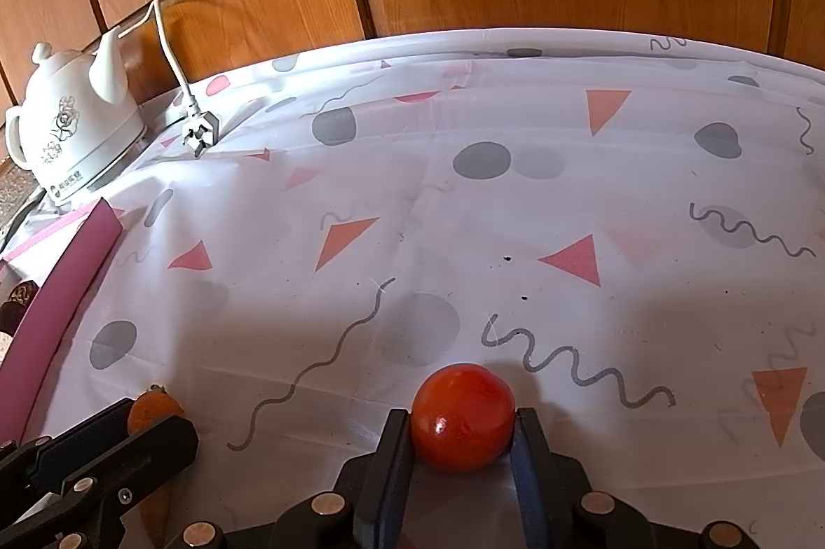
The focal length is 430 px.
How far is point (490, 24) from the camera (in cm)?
32.2
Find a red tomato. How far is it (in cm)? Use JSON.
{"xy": [464, 417], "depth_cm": 10.7}
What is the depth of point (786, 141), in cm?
19.1
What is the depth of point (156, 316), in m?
0.169
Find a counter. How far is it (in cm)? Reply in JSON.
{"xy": [610, 181], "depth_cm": 19.8}
